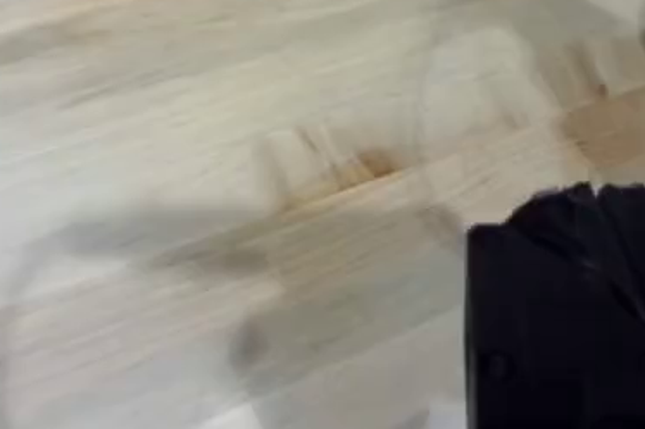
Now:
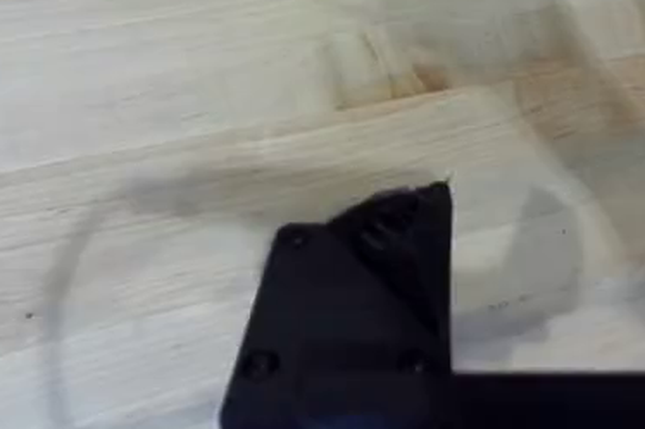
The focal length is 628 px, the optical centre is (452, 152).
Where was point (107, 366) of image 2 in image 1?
out of view
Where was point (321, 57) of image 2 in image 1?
[259, 158]
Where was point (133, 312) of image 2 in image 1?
out of view
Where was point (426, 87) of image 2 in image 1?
[373, 172]
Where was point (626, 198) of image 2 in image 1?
hidden
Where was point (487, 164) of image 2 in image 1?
[444, 242]
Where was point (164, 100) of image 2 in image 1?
[95, 229]
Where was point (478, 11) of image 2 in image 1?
[415, 87]
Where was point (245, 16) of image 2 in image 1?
[173, 126]
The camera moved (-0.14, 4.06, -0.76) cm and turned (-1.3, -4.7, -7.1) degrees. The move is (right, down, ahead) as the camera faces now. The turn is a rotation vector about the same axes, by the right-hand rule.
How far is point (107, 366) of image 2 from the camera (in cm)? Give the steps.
In image 1: out of view, so can't triangulate
Estimated depth ~ 33.2 cm
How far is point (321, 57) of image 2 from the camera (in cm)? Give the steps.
In image 1: (259, 158)
Lens distortion: small
With the camera's turn undone = (259, 158) rotated by (1.3, 4.7, 7.1) degrees = (316, 124)
Parallax in y = 124 - 57 = 67 px
Pixels from centre = 124 - 152 = -28 px
Depth = (focal length * move down - pixels from centre * move ahead) / parallax = (628 * 4.06 - (-28) * (-0.76)) / 67 = (2549.68 - 21.28) / 67 = 2528.4 / 67 = 37.7 cm
